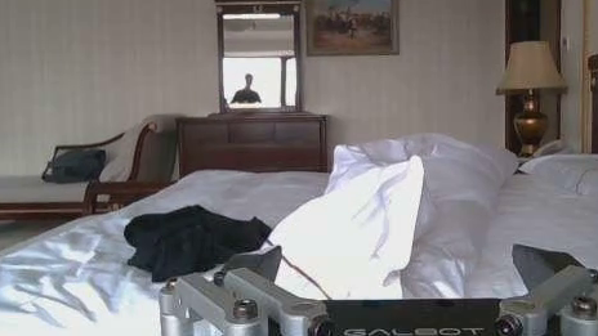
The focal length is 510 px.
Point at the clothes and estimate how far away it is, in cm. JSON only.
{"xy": [190, 238], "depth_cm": 102.3}
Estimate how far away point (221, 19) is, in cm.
429.7
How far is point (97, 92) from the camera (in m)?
4.338
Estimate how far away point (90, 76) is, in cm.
432.8
